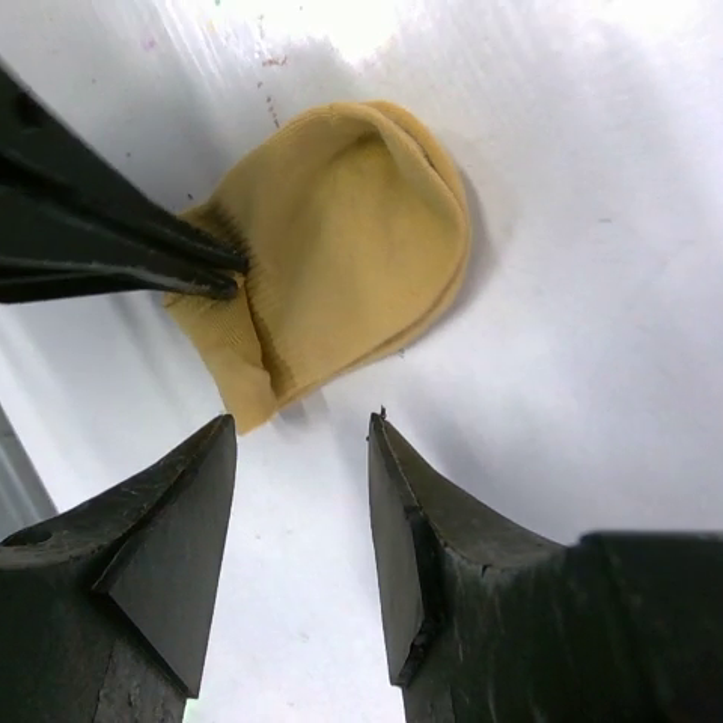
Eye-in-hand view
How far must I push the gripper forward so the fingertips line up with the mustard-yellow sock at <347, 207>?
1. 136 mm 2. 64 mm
2

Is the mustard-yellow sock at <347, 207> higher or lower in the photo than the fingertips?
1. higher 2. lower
1

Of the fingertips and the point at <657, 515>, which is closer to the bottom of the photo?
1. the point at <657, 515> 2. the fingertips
1

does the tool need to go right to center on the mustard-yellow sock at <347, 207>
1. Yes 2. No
1

